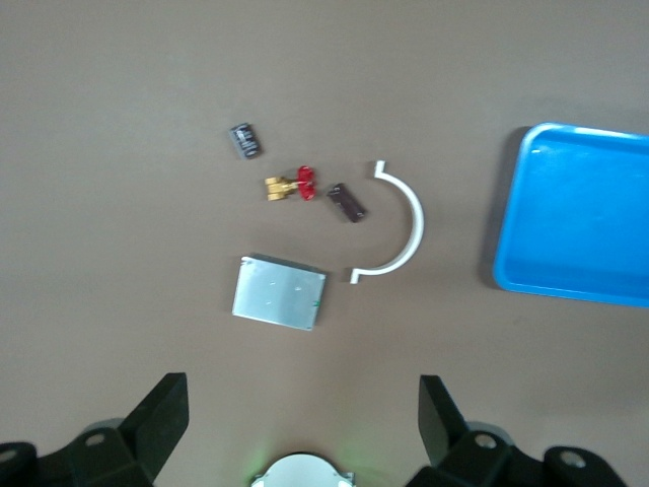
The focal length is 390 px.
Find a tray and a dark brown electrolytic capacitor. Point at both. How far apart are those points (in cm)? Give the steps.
Tray: pixel (575, 225), depth ≈ 63.9 cm
Dark brown electrolytic capacitor: pixel (339, 193), depth ≈ 60.6 cm
Gap across the image ≈ 39.1 cm
Depth gap = 63.9 − 60.6 = 3.3 cm
Distance = √(gap across the image² + depth gap²) = √(39.1² + 3.3²) = 39.2 cm
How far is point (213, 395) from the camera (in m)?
0.699
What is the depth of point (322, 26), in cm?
57.3
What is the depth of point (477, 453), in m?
0.100
